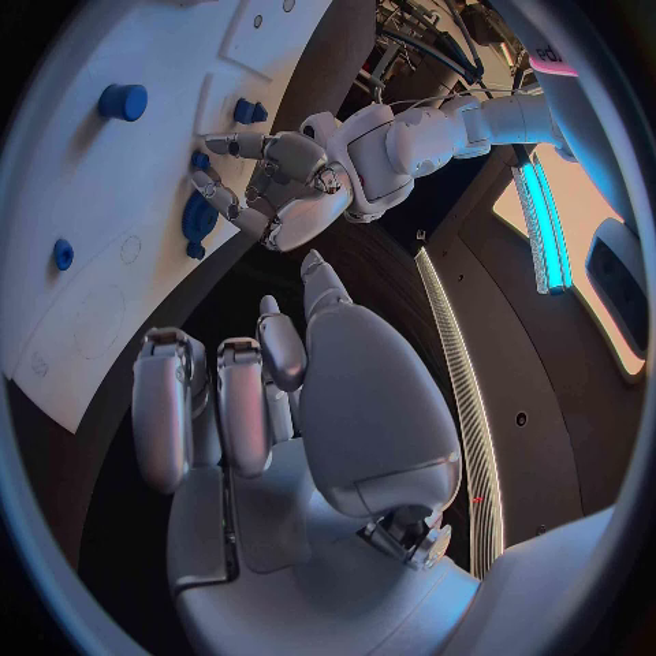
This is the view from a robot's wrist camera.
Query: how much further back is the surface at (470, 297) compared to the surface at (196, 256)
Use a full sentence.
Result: The depth of the surface at (470, 297) minus the depth of the surface at (196, 256) comes out to 131.4 cm.
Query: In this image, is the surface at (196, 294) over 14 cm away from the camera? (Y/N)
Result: Y
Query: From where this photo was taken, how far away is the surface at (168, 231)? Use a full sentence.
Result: The surface at (168, 231) has a depth from the camera of 15.1 cm.
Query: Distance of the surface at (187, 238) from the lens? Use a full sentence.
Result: Relative to the camera, the surface at (187, 238) sits at a depth of 17.8 cm.
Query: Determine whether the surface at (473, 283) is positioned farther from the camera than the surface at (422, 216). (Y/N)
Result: N
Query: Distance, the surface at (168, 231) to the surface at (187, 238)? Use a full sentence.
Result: The estimated distance from the surface at (187, 238) to the surface at (168, 231) is 2.8 cm.
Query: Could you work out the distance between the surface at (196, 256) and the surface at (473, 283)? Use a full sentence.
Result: The distance of the surface at (196, 256) from the surface at (473, 283) is about 222.8 cm.
